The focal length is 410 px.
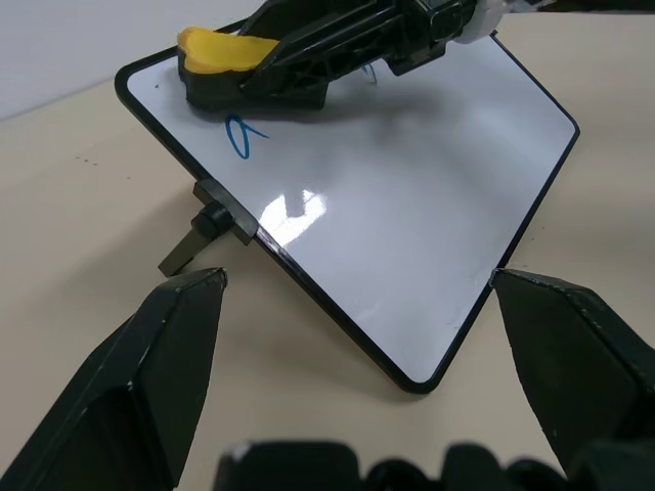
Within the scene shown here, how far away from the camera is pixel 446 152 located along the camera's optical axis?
9.49 inches

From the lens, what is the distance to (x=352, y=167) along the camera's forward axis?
0.208 m

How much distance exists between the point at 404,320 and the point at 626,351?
12.4cm

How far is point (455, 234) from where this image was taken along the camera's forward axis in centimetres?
21.8

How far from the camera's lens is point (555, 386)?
0.251 ft

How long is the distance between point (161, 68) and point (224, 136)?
43 mm

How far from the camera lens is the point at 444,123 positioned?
0.251 meters

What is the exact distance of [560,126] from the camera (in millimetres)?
307

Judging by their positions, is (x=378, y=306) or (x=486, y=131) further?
(x=486, y=131)

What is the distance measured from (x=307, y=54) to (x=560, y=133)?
9.05 inches

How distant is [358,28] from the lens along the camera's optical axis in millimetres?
167

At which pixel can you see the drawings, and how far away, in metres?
(246, 136), 0.189 metres

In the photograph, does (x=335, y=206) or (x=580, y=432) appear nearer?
(x=580, y=432)

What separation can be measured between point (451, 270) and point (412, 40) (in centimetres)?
11.1

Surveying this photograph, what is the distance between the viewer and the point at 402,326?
0.183m

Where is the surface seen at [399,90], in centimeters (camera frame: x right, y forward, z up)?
(4.4, 24.4, 9.6)

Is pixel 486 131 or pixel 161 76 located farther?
pixel 486 131

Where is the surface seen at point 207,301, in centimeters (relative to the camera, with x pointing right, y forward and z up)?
(-2.7, 9.0, -1.2)
